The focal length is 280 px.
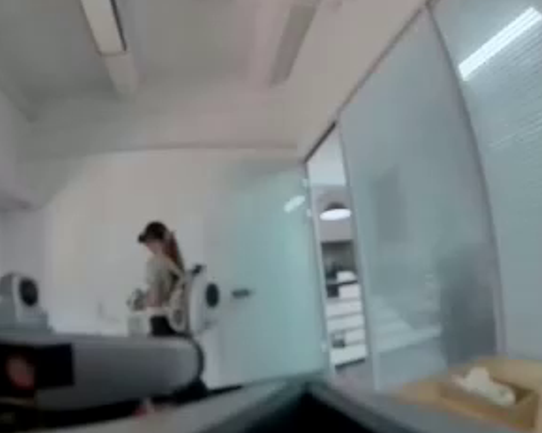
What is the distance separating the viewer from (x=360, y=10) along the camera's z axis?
5.709ft

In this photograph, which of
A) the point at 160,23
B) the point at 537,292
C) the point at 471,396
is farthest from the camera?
the point at 160,23

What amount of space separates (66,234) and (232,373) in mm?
2103

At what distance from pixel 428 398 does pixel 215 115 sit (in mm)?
3146

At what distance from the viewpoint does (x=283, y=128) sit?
10.492 ft

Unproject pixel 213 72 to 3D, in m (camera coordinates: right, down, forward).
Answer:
(-0.689, -1.691, 3.181)

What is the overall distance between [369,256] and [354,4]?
1853 mm

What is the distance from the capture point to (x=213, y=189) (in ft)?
9.38

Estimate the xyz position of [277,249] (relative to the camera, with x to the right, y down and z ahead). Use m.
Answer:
(0.064, 0.328, 2.814)

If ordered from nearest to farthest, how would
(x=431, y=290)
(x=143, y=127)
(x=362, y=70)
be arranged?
(x=431, y=290)
(x=362, y=70)
(x=143, y=127)

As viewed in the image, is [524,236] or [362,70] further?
[362,70]

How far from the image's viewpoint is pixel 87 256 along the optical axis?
2.48m

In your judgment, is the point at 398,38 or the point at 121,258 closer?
the point at 398,38

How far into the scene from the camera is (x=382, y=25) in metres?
1.53

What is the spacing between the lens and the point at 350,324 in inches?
125.39

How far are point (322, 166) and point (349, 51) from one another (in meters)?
1.32

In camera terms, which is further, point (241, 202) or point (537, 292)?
point (241, 202)

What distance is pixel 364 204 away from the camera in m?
1.89

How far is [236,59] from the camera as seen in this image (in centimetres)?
305.2

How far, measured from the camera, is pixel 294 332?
265.0cm

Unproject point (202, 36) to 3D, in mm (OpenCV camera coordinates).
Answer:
(-726, -1845, 2683)

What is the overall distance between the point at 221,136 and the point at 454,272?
261.6 cm

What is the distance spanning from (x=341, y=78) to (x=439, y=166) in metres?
1.24
